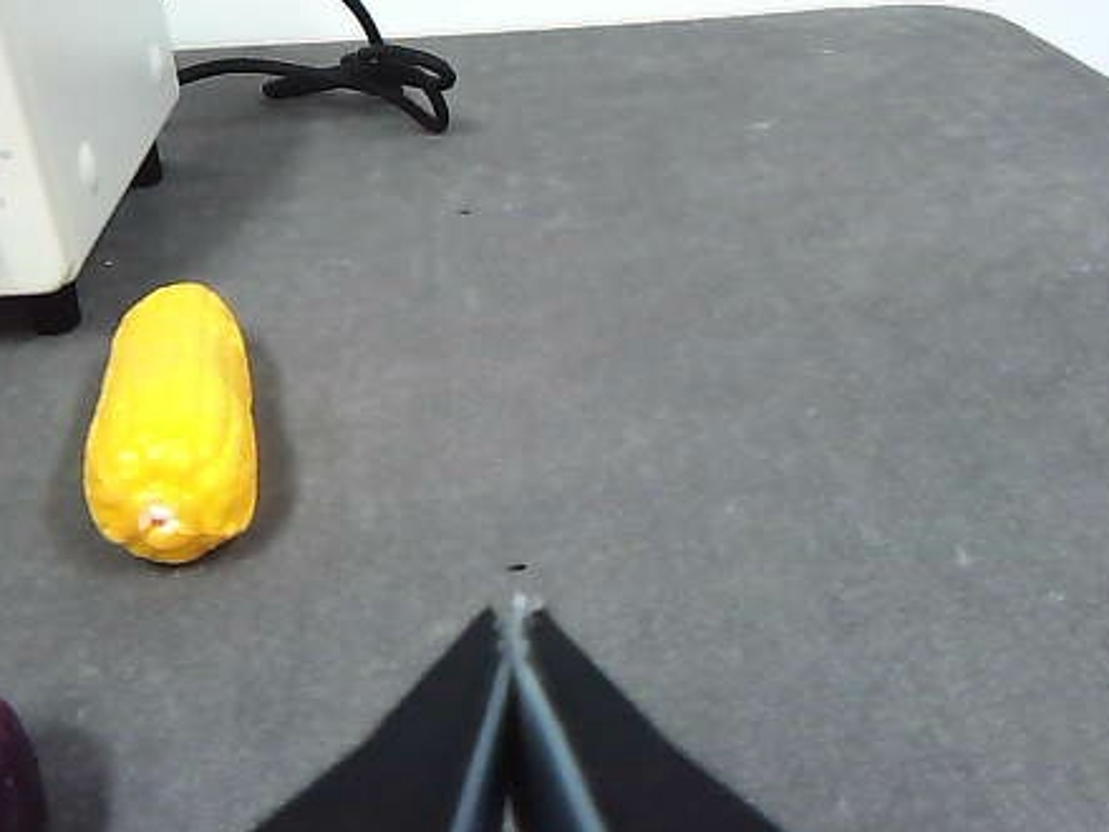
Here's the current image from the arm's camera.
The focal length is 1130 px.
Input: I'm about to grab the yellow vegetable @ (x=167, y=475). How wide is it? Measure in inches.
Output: approx. 1.7 in
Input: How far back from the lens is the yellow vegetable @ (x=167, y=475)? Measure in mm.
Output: approx. 297 mm
